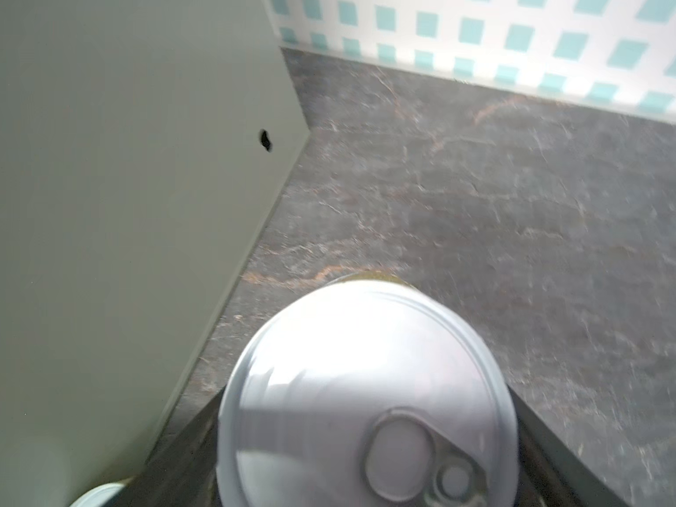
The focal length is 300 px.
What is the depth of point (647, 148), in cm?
33.4
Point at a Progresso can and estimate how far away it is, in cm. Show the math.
Pixel: (368, 408)
Edges: (225, 390), (507, 390)
Size in pixels = 507 - 225 = 282 px
Physical size ≈ 7.8 cm
Depth = focal length * physical size / size in pixels = 300 * 7.8 / 282 = 8.3 cm
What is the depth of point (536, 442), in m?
0.073
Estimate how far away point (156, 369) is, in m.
0.244
